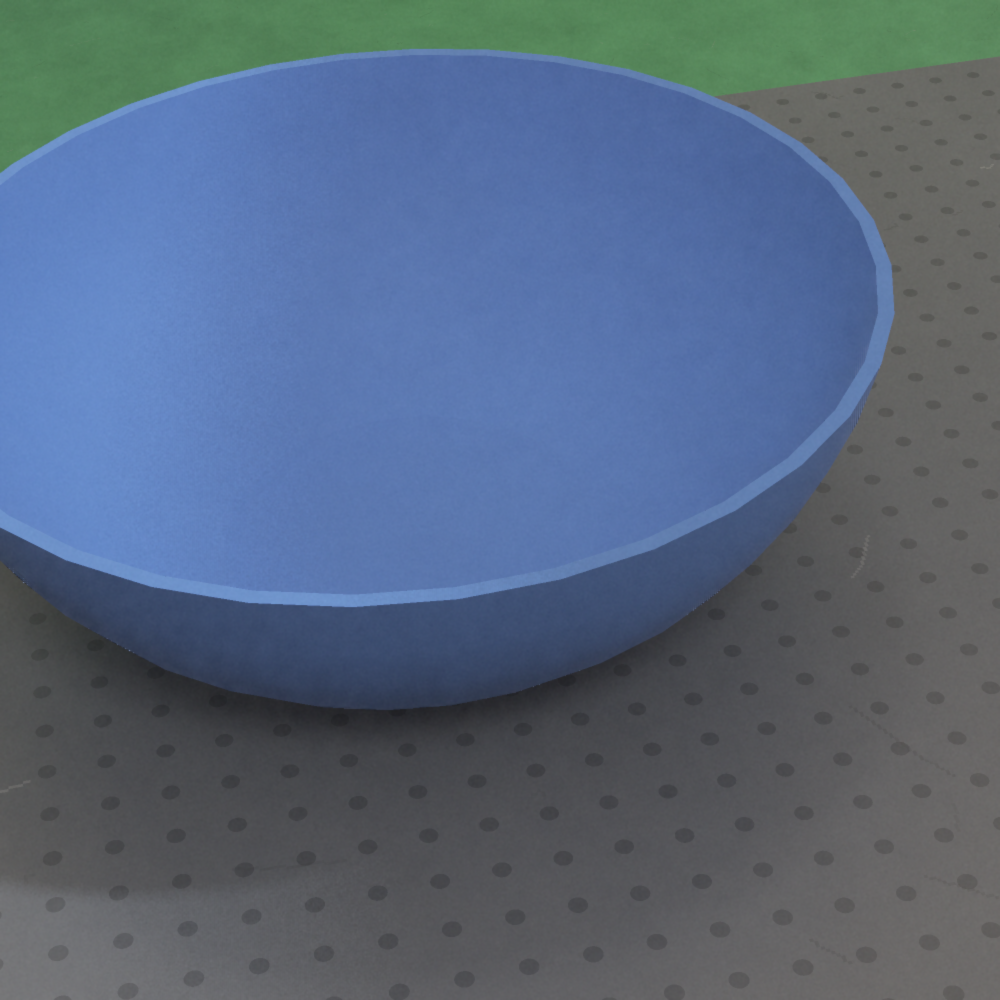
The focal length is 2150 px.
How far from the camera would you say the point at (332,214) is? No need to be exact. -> 0.50 m.
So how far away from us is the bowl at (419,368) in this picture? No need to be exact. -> 0.50 m.
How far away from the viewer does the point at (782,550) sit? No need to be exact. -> 0.45 m.
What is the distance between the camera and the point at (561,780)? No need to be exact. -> 0.40 m.
